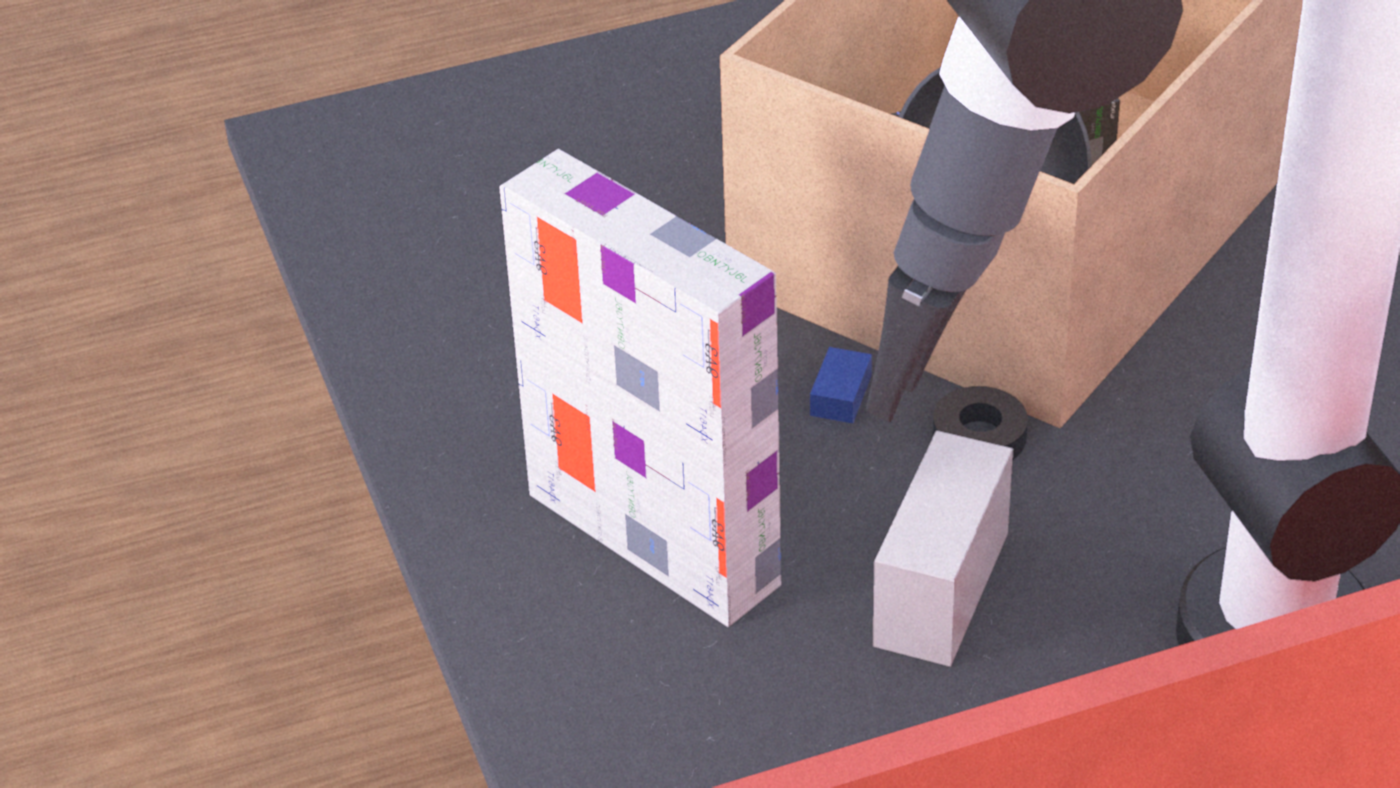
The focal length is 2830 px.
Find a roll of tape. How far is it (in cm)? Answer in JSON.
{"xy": [983, 410], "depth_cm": 209.1}
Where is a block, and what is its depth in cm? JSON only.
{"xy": [840, 385], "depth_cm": 210.1}
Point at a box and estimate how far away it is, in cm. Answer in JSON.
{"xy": [647, 383], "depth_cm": 186.1}
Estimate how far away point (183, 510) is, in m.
3.158
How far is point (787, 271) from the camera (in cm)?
217.2
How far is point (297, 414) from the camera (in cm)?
327.1
